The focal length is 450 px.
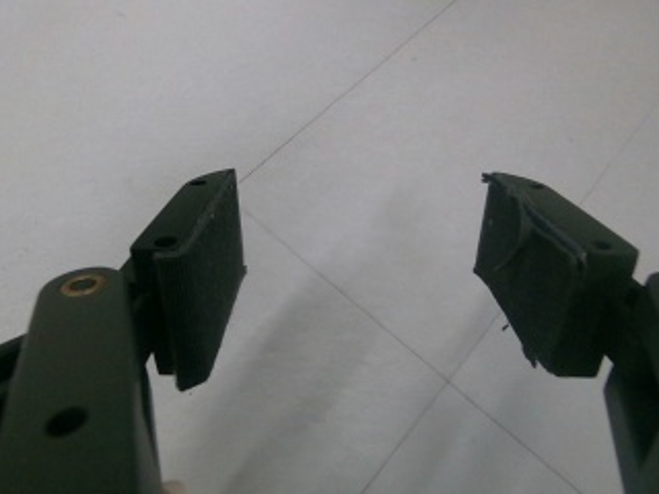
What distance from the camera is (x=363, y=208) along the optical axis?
0.151 metres

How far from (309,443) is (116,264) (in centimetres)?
8.2

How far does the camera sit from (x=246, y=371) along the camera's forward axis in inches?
5.02

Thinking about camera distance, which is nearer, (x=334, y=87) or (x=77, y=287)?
(x=77, y=287)

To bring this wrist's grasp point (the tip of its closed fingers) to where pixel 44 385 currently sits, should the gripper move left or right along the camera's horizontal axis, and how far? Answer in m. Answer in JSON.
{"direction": "left", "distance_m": 0.043}

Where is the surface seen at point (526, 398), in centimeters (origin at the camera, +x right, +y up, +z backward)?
(5.4, -4.2, -12.3)

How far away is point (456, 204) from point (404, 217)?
0.018 m

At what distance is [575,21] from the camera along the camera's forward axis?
0.619 feet

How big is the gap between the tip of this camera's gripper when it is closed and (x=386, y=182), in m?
0.053

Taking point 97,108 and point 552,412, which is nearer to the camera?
point 552,412

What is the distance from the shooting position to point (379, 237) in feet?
0.479

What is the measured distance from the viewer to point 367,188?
15.4cm

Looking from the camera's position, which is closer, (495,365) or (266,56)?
(495,365)

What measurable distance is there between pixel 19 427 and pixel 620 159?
0.183m

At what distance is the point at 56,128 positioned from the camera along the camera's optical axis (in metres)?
0.168

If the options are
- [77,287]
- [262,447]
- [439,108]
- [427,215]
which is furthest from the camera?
[439,108]

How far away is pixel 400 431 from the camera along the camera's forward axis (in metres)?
0.120

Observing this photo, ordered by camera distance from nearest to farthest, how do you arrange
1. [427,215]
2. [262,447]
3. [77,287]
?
[77,287]
[262,447]
[427,215]

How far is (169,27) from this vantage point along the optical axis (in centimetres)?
19.2

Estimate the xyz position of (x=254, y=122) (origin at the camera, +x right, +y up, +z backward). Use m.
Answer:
(-0.028, 0.047, -0.168)

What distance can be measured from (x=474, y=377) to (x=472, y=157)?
0.254ft

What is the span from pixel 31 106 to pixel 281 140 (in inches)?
3.93

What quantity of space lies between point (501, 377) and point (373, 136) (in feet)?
0.303

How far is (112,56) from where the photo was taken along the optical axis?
18.4cm

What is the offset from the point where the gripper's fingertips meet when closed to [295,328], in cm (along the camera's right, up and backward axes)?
(-1.5, -2.9, -2.5)

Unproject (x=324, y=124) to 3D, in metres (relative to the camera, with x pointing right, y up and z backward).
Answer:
(-0.002, 0.046, -0.167)

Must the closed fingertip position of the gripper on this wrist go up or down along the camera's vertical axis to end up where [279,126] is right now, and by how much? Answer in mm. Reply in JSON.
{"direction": "up", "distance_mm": 40}
